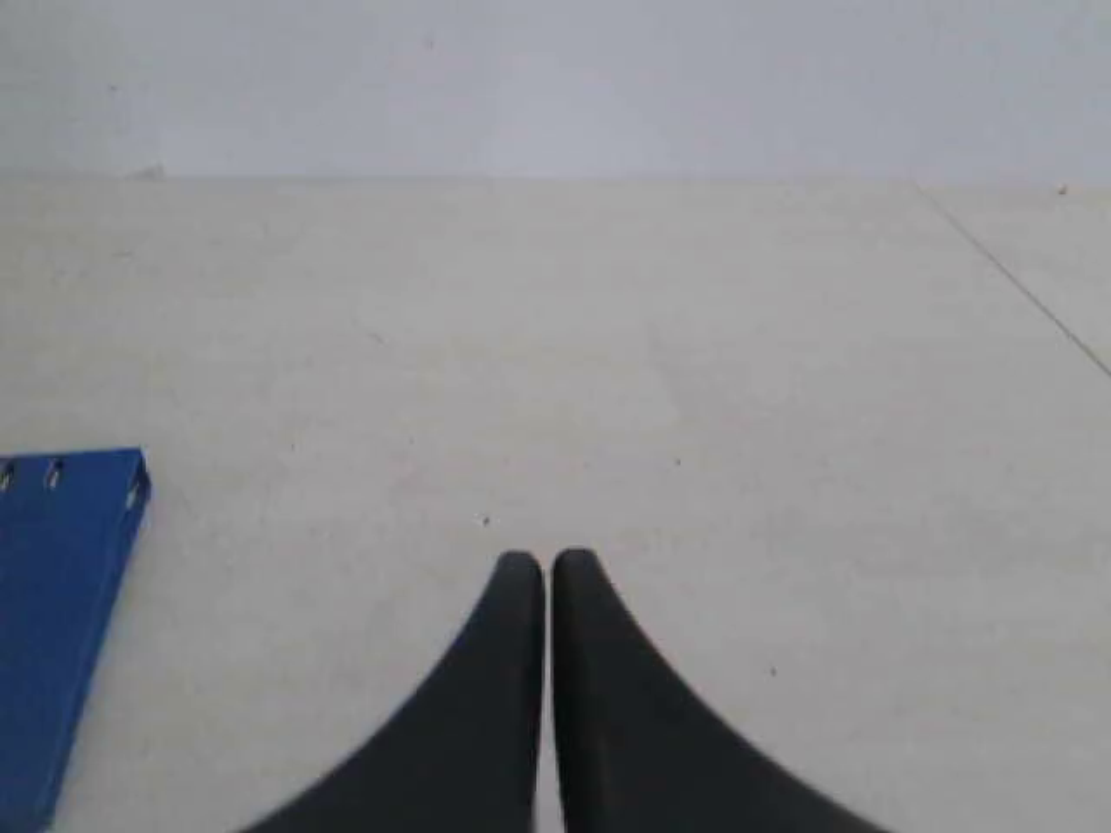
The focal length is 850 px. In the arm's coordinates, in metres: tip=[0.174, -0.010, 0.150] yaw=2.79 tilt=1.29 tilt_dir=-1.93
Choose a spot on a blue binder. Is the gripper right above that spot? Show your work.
Blue binder: at (61, 608)
Spot straight below the gripper: below the picture
Gap right in the picture ≈ -0.174 m
Gap up in the picture ≈ 0.130 m
Picture right, in the arm's axes = (cos(yaw), sin(yaw)) = (cos(2.79), sin(2.79)) = (-0.939, 0.344)
Picture up, in the arm's axes = (-sin(yaw), cos(yaw)) = (-0.344, -0.939)
Move = gap right · picture right + gap up · picture up = -0.174 · (-0.939, 0.344) + 0.130 · (-0.344, -0.939) = (0.119, -0.182) m
New position = tip + move = (0.174, -0.010) + (0.119, -0.182) = (0.293, -0.192) m
Length of the move = √(0.119² + (-0.182)²) = 0.217 m
Lined up (within 0.02 m)? 0.217 ≥ 0.02, so no
